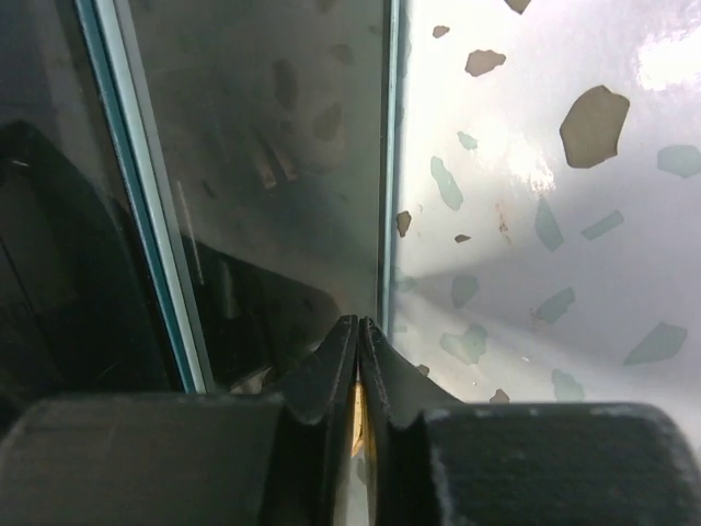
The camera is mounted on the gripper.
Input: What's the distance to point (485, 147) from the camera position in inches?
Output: 4.8 in
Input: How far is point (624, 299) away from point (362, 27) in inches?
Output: 4.1 in
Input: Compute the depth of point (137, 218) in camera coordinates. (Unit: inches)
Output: 3.3 in
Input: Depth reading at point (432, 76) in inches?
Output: 4.9 in
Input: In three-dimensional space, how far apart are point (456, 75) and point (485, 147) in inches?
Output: 0.8 in
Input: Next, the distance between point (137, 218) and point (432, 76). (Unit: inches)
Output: 3.5 in
